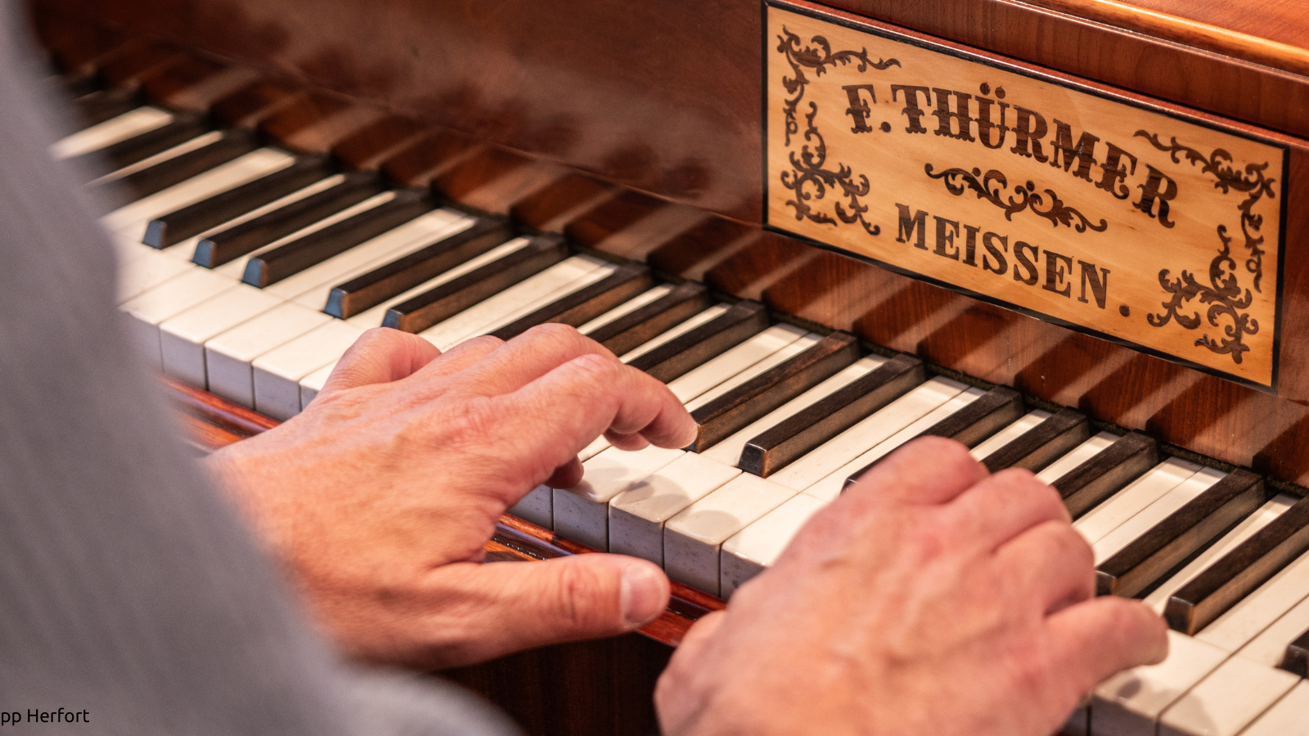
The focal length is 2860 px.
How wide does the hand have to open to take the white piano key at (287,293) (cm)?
I'd estimate 2.0 cm.

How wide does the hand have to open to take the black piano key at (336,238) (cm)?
I'd estimate 1.1 cm.

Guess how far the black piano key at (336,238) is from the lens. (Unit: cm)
It's 110.3 cm away.

